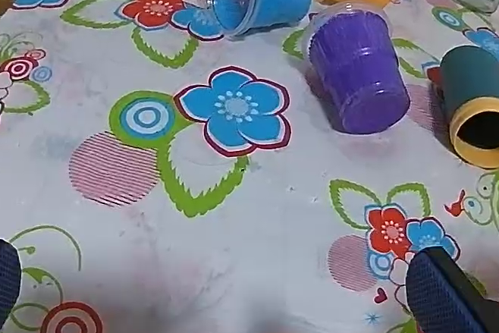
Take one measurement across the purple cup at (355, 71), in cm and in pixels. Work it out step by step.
Physical size ≈ 10.1 cm
Edges: (336, 5), (374, 133)
Size in the image = √((374 − 336)² + (133 − 5)²) = 134 px
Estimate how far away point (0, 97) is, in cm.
31.9
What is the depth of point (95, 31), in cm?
39.8
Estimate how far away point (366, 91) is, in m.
0.311
